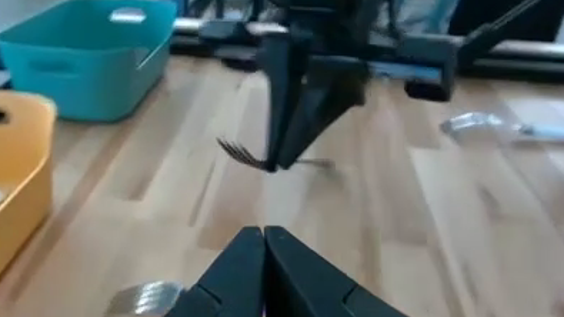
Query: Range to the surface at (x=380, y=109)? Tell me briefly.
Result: 532 mm from the camera.
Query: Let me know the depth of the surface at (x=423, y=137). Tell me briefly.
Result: Looks like 482 mm.
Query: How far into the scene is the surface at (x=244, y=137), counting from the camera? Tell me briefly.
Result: Maybe 453 mm.
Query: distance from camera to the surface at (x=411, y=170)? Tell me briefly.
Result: It's roughly 426 mm from the lens.
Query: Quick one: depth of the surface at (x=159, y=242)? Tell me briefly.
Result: Around 316 mm.
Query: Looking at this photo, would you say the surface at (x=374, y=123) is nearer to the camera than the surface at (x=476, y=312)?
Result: No
